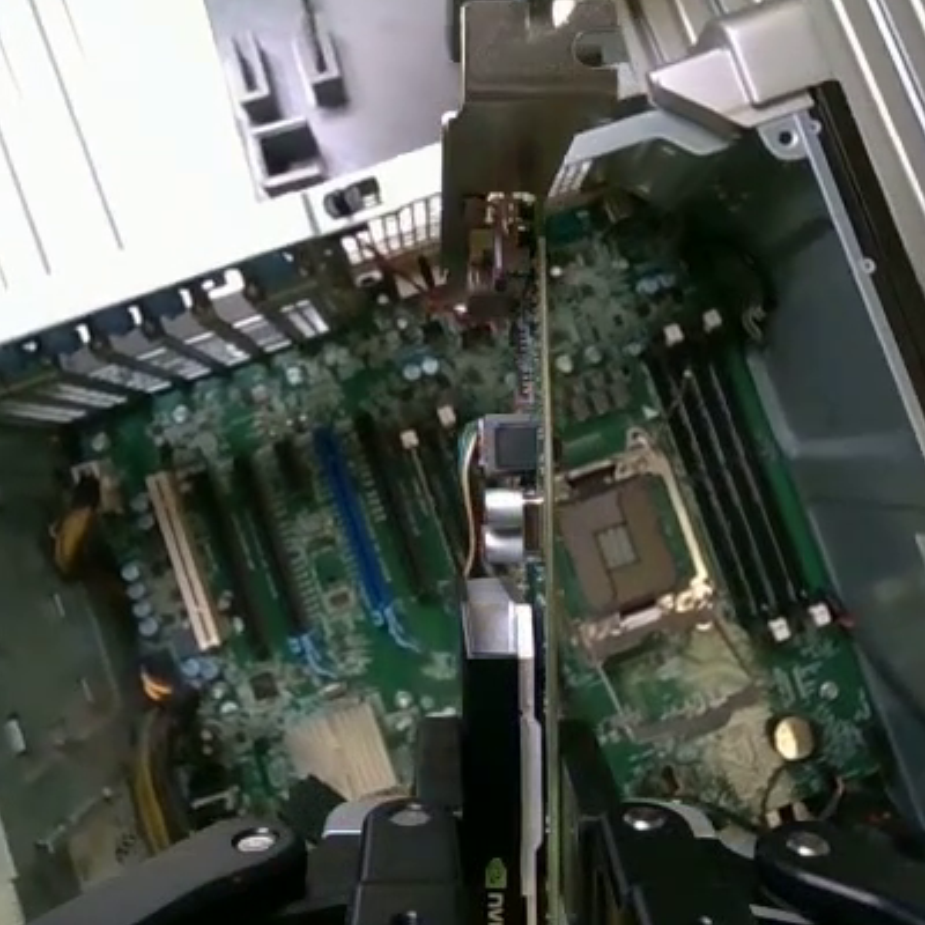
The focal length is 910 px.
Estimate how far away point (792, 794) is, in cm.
43.1
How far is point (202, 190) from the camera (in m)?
0.47
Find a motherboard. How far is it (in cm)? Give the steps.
Pixel: (292, 509)
Edges: (140, 651), (791, 488)
Size in pixels = √((791 - 140)² + (651 - 488)²) = 671 px
Actual size ≈ 32.4 cm
Distance from the camera = focal length · actual size / size in pixels = 910 · 32.4 / 671 = 43.9 cm
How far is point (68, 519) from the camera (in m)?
0.38
